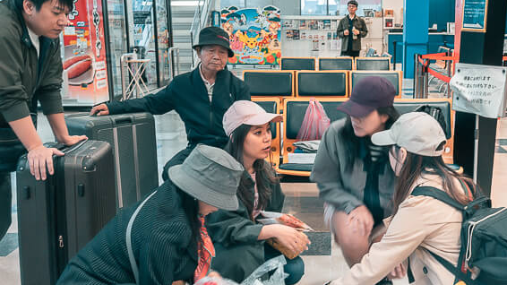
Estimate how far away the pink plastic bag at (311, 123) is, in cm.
547.3
